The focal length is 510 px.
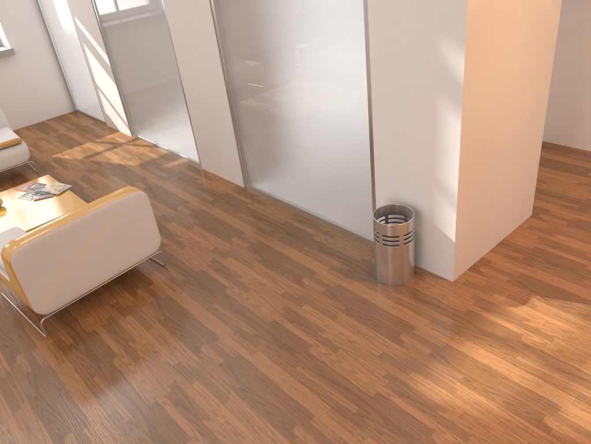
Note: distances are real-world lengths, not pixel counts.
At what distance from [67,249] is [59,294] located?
0.94ft

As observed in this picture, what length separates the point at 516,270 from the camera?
10.5 ft

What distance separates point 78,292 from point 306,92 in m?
1.96

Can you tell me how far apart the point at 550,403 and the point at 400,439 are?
2.38 feet

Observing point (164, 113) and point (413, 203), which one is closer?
point (413, 203)

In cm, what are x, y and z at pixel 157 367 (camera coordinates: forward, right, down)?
(284, -77, 81)

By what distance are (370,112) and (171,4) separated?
85.8 inches

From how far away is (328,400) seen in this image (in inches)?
99.3

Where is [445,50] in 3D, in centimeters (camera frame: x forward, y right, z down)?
(253, 74, -85)

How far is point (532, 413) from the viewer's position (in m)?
2.33

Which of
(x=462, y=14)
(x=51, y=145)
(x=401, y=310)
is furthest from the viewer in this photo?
(x=51, y=145)

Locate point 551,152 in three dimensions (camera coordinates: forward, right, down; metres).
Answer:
(4.51, 2.25, -0.61)

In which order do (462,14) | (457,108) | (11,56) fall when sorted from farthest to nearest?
(11,56) → (457,108) → (462,14)

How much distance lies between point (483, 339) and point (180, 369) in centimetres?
165

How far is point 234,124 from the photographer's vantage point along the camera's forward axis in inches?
170

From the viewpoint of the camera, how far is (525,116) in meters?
3.12

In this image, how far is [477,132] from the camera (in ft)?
9.14

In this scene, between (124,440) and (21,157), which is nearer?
(124,440)

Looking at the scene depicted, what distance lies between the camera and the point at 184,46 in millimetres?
4351

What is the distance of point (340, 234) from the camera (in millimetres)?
3779

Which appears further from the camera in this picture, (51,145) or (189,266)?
(51,145)

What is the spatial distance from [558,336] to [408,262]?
892 millimetres

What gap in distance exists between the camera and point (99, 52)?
18.9 feet
